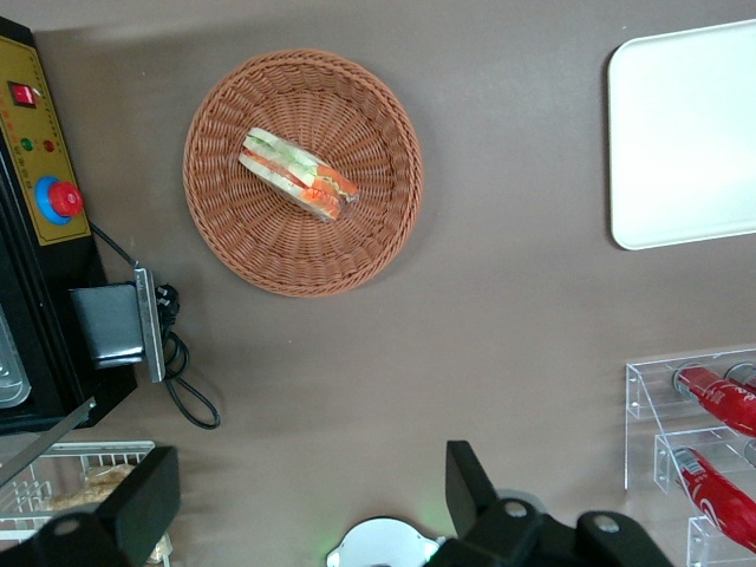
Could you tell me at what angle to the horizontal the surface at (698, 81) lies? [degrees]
0
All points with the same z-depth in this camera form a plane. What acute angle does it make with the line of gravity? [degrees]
76
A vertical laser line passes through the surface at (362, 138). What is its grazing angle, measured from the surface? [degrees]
88
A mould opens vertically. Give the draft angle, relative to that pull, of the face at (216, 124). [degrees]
35
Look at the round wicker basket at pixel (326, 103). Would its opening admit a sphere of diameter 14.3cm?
yes
